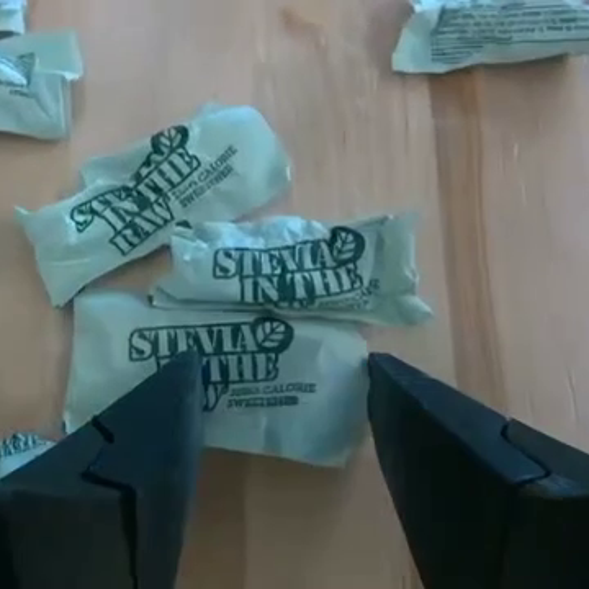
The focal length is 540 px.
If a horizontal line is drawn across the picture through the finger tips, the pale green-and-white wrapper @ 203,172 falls above it.
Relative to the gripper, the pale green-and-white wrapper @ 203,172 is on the left.
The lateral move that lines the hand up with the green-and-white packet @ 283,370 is 3 mm left.
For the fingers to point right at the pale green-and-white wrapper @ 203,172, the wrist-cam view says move up.
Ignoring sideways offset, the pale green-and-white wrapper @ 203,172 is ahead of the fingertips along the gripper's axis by 22 mm.
